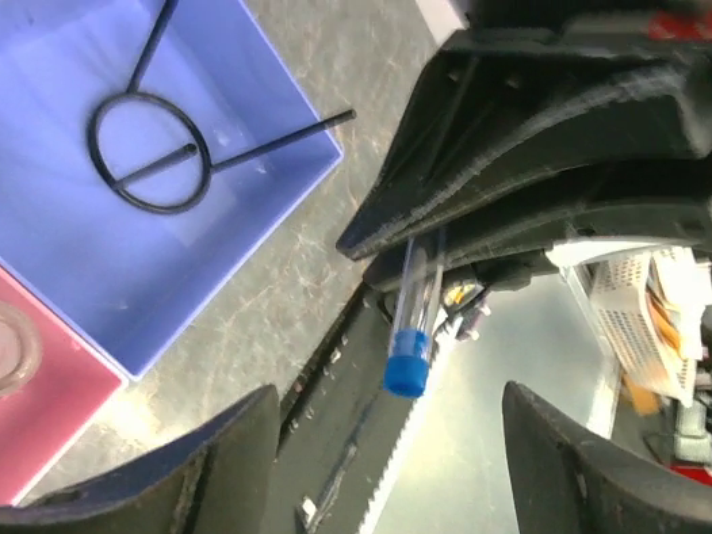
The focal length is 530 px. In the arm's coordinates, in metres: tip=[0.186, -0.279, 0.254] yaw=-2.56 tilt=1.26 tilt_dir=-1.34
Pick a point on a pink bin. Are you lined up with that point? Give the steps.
Pink bin: at (11, 439)
Going straight down, the gripper lands at: (91, 424)
Gap right in the picture ≈ -0.040 m
Gap up in the picture ≈ -0.010 m
Picture right, in the arm's axes = (cos(yaw), sin(yaw)) = (cos(-2.56), sin(-2.56)) = (-0.836, -0.549)
Picture up, in the arm's axes = (-sin(yaw), cos(yaw)) = (0.549, -0.836)
Move = gap right * picture right + gap up * picture up = -0.040 * (-0.836, -0.549) + (-0.010) * (0.549, -0.836) = (0.028, 0.030) m
Goal = tip + move = (0.186, -0.279) + (0.028, 0.030) = (0.214, -0.249) m
Length of the move = sqrt(0.028^2 + 0.030^2) = 0.041 m
Lined up (within 0.02 m)? 0.041 >= 0.02, so no
